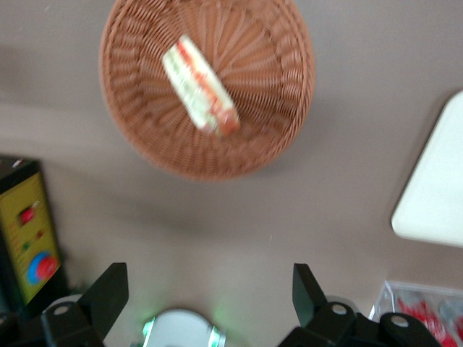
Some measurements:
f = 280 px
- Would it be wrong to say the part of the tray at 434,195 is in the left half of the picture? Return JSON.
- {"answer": "yes"}
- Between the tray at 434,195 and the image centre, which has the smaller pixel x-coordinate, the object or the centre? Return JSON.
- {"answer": "the centre"}
